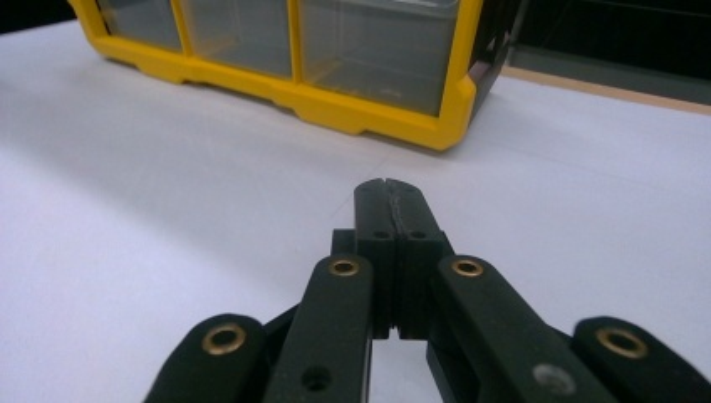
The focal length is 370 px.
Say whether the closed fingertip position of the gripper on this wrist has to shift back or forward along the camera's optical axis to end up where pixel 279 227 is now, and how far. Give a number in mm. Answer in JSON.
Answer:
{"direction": "forward", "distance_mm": 88}

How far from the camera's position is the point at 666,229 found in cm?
20.9

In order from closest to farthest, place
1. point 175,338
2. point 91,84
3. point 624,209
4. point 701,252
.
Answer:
point 175,338 → point 701,252 → point 624,209 → point 91,84

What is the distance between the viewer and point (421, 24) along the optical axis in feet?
0.718

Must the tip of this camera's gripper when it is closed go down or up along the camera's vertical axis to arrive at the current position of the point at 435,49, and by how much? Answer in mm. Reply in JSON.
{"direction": "up", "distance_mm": 100}

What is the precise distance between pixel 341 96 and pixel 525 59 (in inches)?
58.18

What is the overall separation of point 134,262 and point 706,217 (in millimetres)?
324

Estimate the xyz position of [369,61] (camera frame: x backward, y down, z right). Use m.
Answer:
(-0.252, -0.097, 0.010)

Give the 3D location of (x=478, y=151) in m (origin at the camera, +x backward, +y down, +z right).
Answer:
(-0.268, -0.036, 0.091)

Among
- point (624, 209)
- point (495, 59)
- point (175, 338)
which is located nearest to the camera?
point (175, 338)

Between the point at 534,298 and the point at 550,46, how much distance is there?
1.558m

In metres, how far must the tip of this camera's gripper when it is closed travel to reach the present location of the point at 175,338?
0.103

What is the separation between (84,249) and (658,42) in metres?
1.706

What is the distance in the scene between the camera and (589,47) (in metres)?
1.355

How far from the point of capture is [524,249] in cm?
19.4

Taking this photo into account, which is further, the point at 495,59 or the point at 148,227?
the point at 495,59

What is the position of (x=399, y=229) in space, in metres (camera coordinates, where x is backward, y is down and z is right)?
(-0.087, 0.007, 0.011)

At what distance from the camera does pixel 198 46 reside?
320 mm

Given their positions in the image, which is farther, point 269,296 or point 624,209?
point 624,209

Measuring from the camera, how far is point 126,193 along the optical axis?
0.219 meters

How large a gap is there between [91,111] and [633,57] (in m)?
1.649

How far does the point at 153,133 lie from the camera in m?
0.274

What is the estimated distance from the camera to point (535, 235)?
0.661ft

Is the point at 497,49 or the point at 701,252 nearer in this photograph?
the point at 701,252

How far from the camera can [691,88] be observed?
126.0 centimetres

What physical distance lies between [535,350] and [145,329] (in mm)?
154

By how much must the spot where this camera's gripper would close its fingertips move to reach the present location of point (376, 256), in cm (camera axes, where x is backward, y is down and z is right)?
(2.9, 0.6, -0.4)
